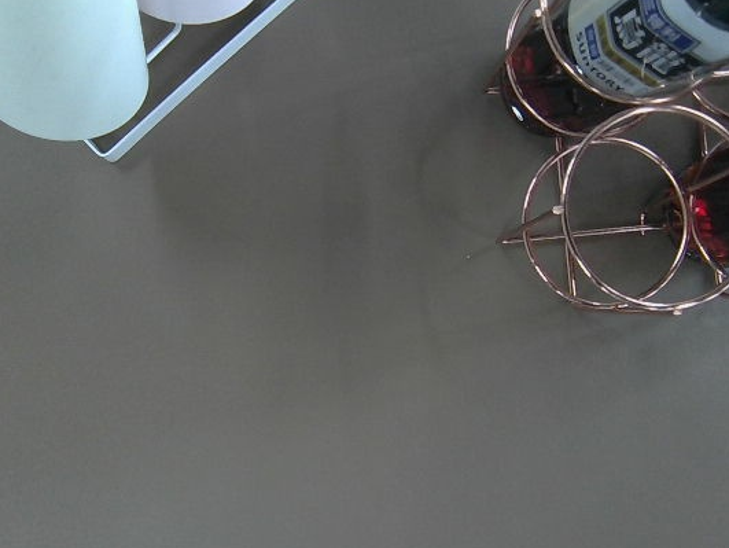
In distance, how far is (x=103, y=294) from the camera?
14.89 inches

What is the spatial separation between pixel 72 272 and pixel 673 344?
0.364 metres

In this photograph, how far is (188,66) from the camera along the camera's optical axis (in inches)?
15.09

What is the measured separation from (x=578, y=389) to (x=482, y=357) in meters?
0.061

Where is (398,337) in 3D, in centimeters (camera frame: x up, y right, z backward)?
(-3.8, 2.1, -38.3)

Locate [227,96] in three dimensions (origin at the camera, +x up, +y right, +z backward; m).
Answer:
(0.106, -0.082, -0.388)

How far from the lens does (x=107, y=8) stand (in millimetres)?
244

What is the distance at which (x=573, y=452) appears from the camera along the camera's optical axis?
38.2 cm

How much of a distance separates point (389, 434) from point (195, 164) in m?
0.199

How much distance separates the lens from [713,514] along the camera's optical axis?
38.3cm

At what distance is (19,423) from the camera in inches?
14.64

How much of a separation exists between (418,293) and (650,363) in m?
0.148

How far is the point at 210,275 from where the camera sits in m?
0.381

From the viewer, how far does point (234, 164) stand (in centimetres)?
38.6

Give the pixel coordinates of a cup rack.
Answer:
[220, 61]
